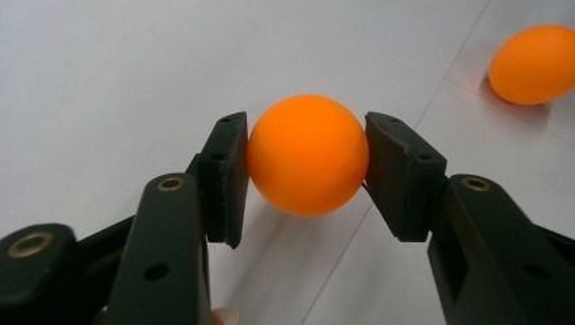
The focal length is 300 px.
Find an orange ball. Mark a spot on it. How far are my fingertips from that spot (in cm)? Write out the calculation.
Where the fingertips would meet: pixel (300, 149), depth ≈ 10.8 cm
Orange ball: pixel (308, 155), depth ≈ 8.3 cm
Ahead = object depth - fingertip depth = 8.3 - 10.8 = -2.5 cm
Right of the fingertips ≈ 0.1 cm
Down from the fingertips ≈ 0.2 cm
Straight-line distance = √(ahead² + right² + down²) = √((-2.5)² + 0.1² + 0.2²) = 2.5 cm
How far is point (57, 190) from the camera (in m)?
0.130
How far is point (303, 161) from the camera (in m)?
0.083
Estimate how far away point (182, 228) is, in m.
0.061
